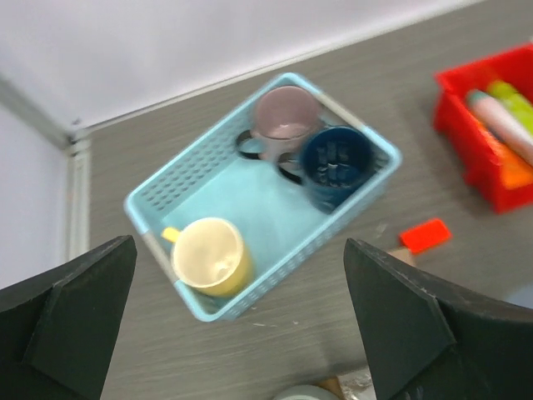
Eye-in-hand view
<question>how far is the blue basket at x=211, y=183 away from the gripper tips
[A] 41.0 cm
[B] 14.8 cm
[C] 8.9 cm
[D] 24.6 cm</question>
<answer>[A] 41.0 cm</answer>
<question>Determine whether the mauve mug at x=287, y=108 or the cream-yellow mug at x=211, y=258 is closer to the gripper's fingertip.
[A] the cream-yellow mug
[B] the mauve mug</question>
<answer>[A] the cream-yellow mug</answer>
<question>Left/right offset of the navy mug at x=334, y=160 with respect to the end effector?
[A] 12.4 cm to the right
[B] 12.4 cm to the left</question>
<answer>[A] 12.4 cm to the right</answer>
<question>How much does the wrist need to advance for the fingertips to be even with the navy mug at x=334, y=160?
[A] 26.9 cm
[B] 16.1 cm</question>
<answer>[A] 26.9 cm</answer>
